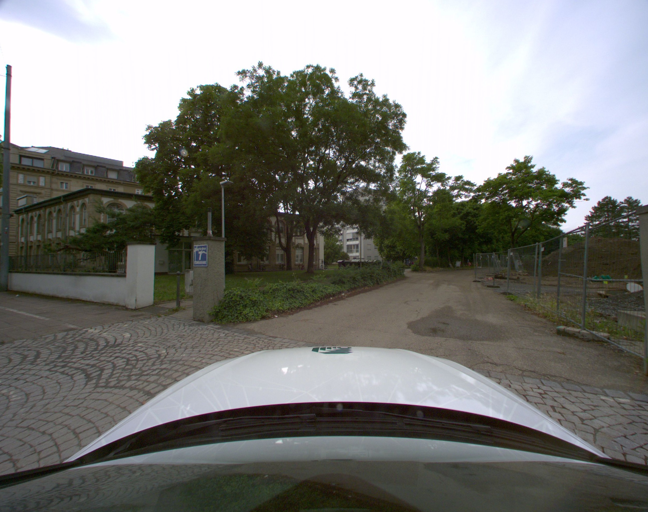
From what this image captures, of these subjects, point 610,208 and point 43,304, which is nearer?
point 43,304

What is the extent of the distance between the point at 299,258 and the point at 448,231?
20197 millimetres

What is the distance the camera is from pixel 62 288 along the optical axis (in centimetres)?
938

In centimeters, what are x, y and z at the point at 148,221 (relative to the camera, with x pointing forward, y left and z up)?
(1841, 1364, 245)

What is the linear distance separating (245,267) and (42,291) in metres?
19.4

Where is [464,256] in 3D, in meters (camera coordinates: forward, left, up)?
(47.91, -26.79, -0.41)

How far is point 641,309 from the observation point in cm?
279

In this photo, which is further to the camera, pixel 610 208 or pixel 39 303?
pixel 610 208

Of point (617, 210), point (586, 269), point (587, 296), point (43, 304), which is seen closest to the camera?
point (586, 269)

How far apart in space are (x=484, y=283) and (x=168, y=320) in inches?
700

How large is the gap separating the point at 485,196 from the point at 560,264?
77.5 feet

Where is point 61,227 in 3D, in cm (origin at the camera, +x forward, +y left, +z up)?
(2474, 2724, 270)

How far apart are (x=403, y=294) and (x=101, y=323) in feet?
31.8

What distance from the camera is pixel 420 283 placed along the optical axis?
16.6m

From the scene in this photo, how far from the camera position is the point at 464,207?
3799 cm

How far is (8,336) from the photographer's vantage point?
4827 mm

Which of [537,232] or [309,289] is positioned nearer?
[309,289]

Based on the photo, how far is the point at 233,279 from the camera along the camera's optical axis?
1578cm

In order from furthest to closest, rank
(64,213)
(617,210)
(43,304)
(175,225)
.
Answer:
1. (617,210)
2. (64,213)
3. (175,225)
4. (43,304)

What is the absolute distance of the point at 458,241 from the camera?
3900cm

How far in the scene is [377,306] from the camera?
740 centimetres

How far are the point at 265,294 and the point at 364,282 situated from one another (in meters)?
6.64

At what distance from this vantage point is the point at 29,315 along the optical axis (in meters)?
6.61
